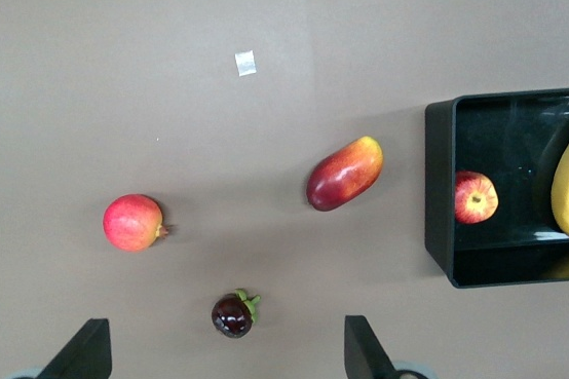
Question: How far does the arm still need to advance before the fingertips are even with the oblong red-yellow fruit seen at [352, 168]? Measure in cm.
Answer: It's 35.5 cm.

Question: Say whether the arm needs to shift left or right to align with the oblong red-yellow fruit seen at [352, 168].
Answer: Right!

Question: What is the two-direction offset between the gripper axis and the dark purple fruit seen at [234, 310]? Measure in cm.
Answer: The gripper should go 1.9 cm left and 16.0 cm down.

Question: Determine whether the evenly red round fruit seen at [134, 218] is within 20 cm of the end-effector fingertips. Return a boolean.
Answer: false

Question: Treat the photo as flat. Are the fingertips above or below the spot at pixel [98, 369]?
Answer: In the photo, the fingertips are above the spot at pixel [98, 369].

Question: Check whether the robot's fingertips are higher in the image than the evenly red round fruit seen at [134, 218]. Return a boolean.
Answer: False.

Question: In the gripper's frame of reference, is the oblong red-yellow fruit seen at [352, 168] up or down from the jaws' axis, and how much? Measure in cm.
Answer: Go 4.0 cm up.

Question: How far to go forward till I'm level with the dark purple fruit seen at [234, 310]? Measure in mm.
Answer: Estimated 380 mm.

